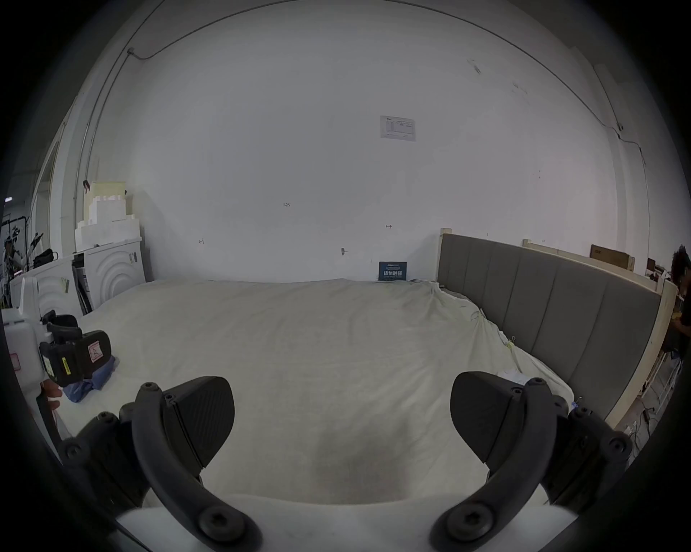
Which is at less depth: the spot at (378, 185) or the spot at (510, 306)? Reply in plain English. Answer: The spot at (510, 306) is closest.
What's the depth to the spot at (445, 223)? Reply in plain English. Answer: 46.3 inches.
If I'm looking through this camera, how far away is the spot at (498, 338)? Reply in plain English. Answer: 19.6 inches.
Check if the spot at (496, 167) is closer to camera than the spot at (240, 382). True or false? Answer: False
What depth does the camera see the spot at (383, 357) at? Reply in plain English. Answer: That's 20.1 inches.
